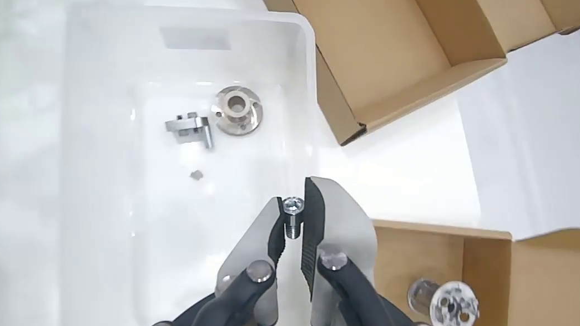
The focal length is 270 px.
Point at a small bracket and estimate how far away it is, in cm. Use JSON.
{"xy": [190, 128], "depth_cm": 28.2}
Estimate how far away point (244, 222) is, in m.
0.296
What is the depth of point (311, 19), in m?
0.328
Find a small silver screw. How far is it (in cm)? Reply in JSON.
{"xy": [294, 214], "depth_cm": 11.6}
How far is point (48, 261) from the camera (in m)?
0.256
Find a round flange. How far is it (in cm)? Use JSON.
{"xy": [237, 110], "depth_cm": 29.7}
